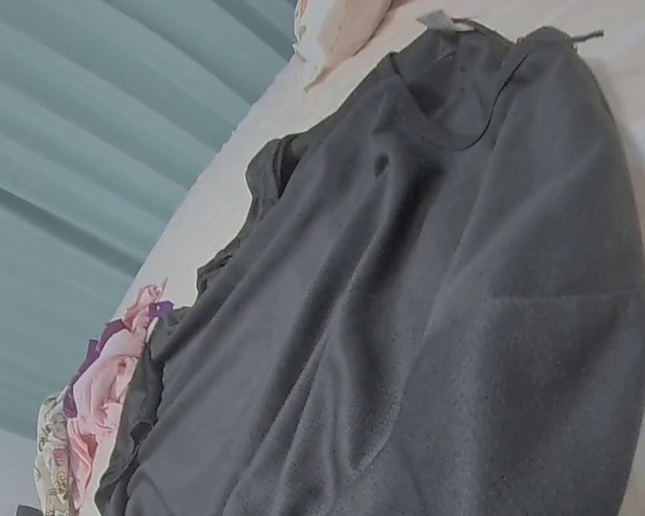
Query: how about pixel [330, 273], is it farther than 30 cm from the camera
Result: no
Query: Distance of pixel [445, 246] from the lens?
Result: Roughly 16 cm from the viewpoint.
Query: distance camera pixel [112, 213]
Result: Looks like 172 cm.
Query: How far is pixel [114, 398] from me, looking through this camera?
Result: Estimated at 52 cm.
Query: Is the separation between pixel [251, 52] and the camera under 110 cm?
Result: no
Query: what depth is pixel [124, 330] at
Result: 64 cm, roughly.
